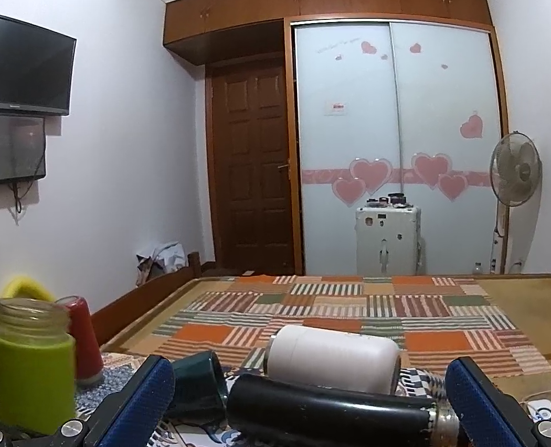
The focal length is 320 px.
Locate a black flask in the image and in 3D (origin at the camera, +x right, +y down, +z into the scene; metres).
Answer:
[334, 413], at (0.045, 0.153, 0.227)

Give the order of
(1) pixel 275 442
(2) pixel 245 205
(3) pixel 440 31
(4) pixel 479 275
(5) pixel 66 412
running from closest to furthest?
(5) pixel 66 412 → (1) pixel 275 442 → (4) pixel 479 275 → (3) pixel 440 31 → (2) pixel 245 205

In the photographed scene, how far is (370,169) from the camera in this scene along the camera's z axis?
2.100 metres

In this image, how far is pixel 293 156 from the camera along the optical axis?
85.94 inches

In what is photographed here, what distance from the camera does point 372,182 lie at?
2106 mm

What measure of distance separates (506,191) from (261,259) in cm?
213.4

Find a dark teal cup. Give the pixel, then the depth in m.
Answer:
[198, 388], 0.288 m

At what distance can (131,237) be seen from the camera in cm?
198.7

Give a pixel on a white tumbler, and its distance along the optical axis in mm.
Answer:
[334, 358], 288 mm

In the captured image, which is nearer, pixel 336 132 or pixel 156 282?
pixel 156 282

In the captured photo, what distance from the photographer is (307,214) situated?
7.353 ft

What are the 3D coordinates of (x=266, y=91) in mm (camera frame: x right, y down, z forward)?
(-99, -1204, 2780)

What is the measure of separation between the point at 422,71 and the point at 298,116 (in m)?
0.932

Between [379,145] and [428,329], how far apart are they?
1521mm

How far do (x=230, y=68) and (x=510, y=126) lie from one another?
2431 millimetres

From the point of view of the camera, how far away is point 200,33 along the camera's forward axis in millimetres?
2207

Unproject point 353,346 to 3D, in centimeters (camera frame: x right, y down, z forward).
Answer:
(7.5, 11.9, 29.2)

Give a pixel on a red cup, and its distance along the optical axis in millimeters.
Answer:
(83,340), 361 millimeters

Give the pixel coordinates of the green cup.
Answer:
(33, 378)

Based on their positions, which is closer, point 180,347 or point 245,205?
point 180,347

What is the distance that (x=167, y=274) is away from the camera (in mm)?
1309

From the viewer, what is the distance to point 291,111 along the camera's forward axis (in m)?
2.134
